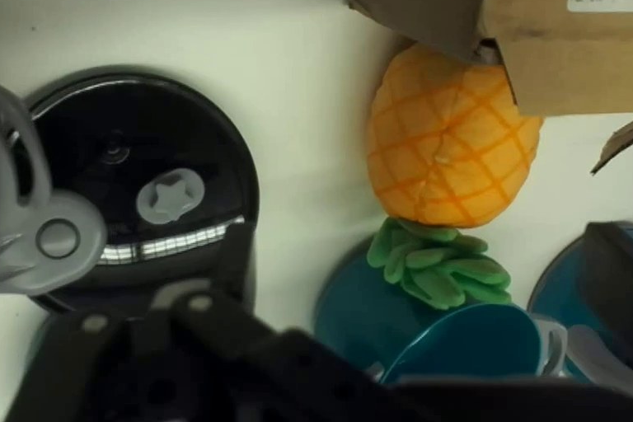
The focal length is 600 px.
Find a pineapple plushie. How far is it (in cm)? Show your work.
Position in the image: (451, 135)
Edge pixels: (370, 120), (530, 164)
Apparent size = √((530 - 370)² + (164 - 120)²) = 166 px
Real size ≈ 7.5 cm
Distance from the camera = focal length × real size / apparent size = 600 × 7.5 / 166 = 27.1 cm
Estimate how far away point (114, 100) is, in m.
0.262
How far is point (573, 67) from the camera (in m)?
0.210
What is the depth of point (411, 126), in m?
0.270
